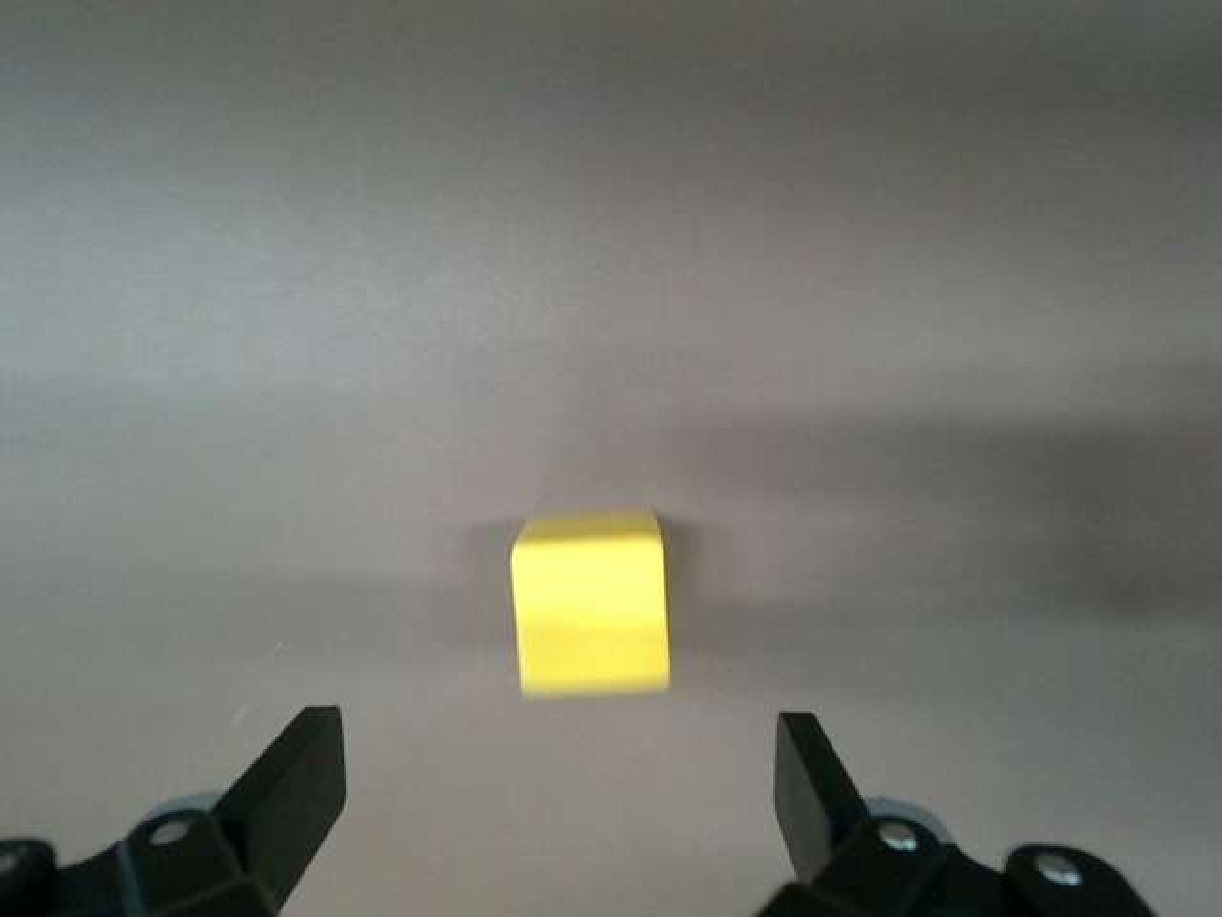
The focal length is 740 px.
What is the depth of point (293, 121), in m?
0.268
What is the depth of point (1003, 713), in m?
0.290
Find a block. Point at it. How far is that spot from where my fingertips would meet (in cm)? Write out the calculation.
Where the fingertips would meet: at (567, 730), depth ≈ 16.4 cm
Block: at (590, 602), depth ≈ 23.5 cm
Ahead = object depth - fingertip depth = 23.5 - 16.4 = 7.1 cm
Right of the fingertips ≈ 0.3 cm
Down from the fingertips ≈ -1.5 cm
Distance = √(ahead² + right² + down²) = √(7.1² + 0.3² + (-1.5)²) = 7.3 cm
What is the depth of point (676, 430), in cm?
27.9
